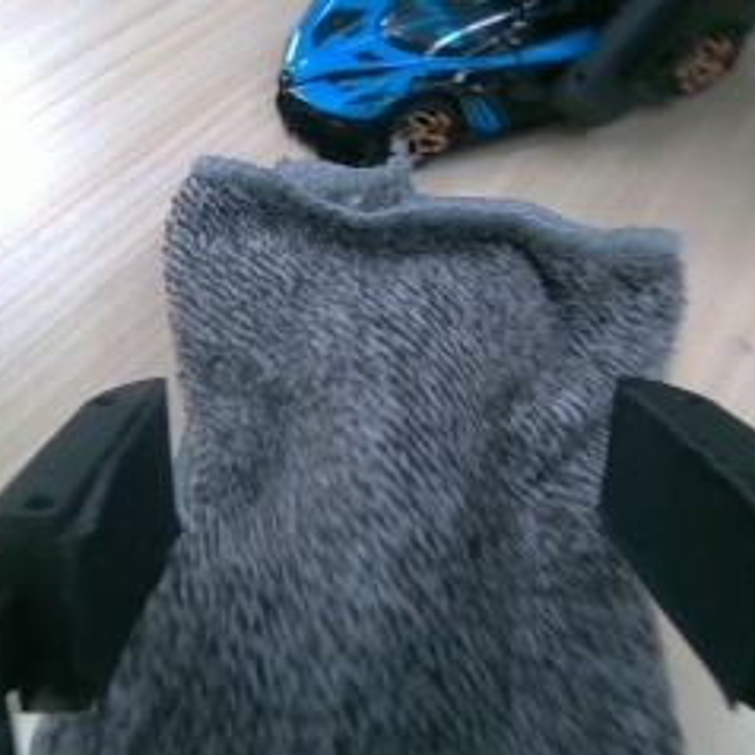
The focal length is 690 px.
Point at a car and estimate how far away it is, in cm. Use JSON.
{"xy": [442, 65], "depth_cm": 19.4}
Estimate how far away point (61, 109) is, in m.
0.22
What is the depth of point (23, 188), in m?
0.20
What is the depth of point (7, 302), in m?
0.18
